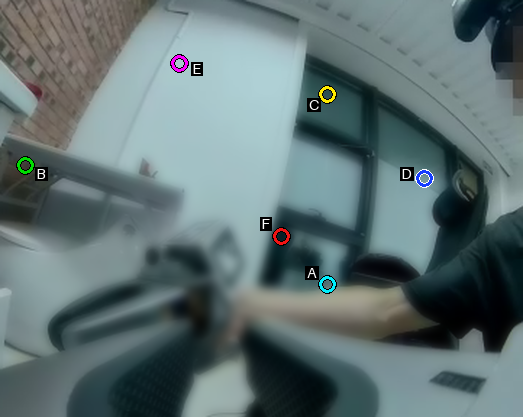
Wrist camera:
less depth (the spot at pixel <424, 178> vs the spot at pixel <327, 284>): the spot at pixel <327, 284>
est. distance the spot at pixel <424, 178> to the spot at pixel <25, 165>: 3.2 m
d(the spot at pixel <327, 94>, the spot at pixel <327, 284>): 1.6 m
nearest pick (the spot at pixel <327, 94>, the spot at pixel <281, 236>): the spot at pixel <281, 236>
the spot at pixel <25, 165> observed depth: 0.7 m
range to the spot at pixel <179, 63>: 1.2 m
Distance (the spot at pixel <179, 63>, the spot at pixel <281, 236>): 1.4 m
